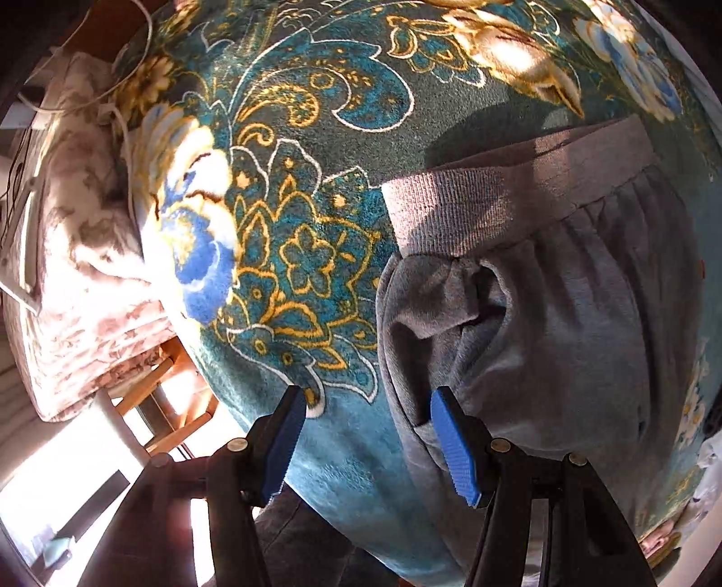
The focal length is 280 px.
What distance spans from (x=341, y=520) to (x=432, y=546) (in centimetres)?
10.7

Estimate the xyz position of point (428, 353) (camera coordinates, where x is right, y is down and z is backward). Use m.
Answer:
(0.033, 0.022, -0.141)

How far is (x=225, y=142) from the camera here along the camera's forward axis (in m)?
0.144

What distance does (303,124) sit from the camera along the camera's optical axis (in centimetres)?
14.1

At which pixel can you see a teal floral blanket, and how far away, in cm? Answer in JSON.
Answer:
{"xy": [293, 181], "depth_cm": 15.0}

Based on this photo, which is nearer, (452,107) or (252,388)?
(452,107)

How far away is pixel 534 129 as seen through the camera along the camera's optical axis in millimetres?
129

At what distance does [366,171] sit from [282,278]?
0.270 ft

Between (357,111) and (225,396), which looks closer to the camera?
(357,111)

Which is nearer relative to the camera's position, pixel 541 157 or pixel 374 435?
pixel 541 157

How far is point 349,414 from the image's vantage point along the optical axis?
183 millimetres

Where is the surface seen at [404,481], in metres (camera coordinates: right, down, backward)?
(0.033, 0.137, -0.193)

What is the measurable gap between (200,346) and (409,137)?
0.688 ft

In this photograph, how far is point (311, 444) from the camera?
0.194 metres

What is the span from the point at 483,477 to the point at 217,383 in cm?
20.3

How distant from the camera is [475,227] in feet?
0.410

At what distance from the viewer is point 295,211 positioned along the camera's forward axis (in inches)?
6.10

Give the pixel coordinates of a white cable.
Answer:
(122, 81)

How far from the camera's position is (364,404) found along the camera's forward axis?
180mm
